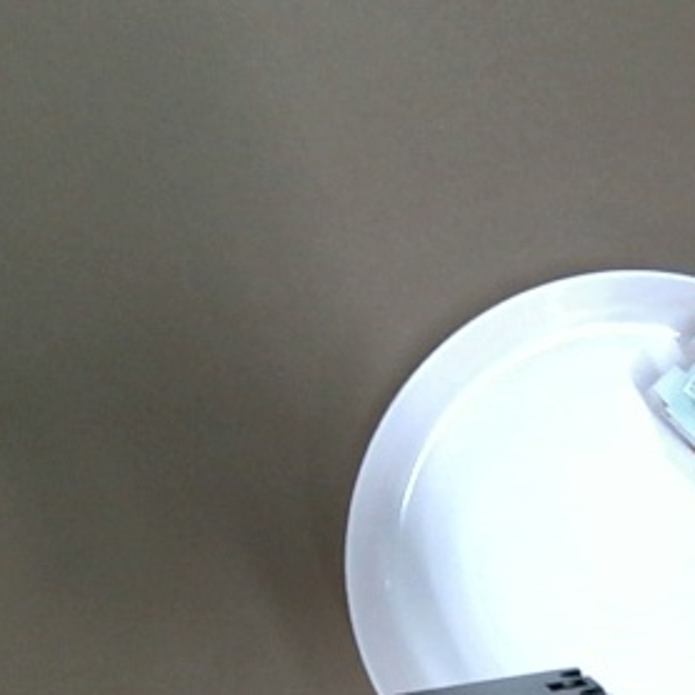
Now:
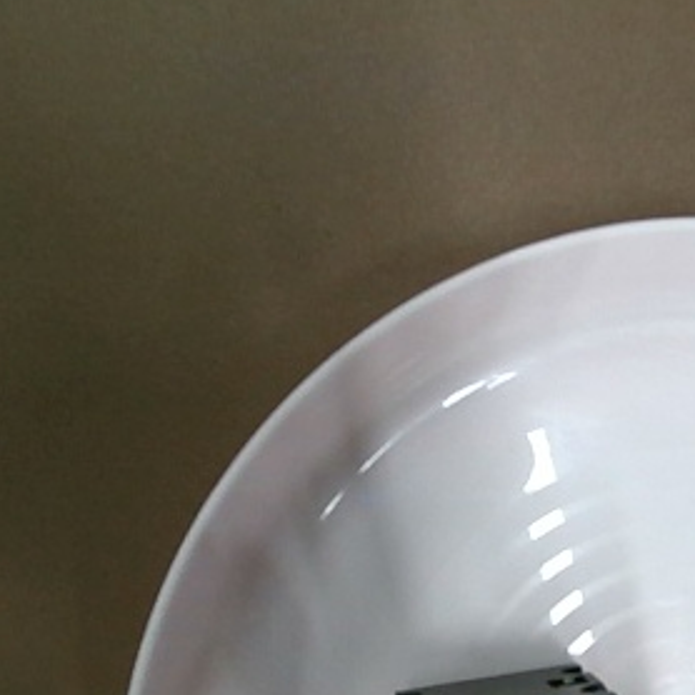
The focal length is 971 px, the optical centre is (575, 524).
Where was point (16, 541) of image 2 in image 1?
[279, 490]
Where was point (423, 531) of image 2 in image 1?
[473, 455]
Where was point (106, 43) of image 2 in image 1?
[286, 247]
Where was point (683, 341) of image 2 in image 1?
[589, 337]
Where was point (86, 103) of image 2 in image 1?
[281, 277]
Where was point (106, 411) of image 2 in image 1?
[311, 421]
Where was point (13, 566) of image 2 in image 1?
[280, 502]
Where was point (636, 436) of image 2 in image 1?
[573, 390]
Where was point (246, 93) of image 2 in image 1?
[353, 257]
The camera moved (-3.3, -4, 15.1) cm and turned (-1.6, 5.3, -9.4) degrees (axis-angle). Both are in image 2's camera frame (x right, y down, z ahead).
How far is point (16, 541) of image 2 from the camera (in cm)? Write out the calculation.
In image 1: (279, 490)
Lens distortion: small
Without the rotation = (279, 490) rotated by (1.6, -5.3, 9.4) degrees = (190, 404)
Shift in x = 190 - 16 = 174 px
Pixels from centre = 190 - 575 = -385 px
Depth = (focal length · move right - pixels from centre · move ahead) / shift = (971 · (-3.3) - (-385) · 15.1) / 174 = (-3204.3 - (-5813.5)) / 174 = 2609.2 / 174 = 15.0 cm
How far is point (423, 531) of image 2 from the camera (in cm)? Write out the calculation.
In image 1: (473, 455)
Lens distortion: small
Without the rotation = (473, 455) rotated by (1.6, -5.3, 9.4) degrees = (396, 403)
Shift in y = 403 - 531 = -128 px
Pixels from centre = 403 - 524 = -121 px
Depth = (focal length · move down - pixels from centre · move ahead) / shift = (971 · (-4) - (-121) · 15.1) / (-128) = (-3884 - (-1827.1)) / (-128) = -2056.9 / (-128) = 16.1 cm
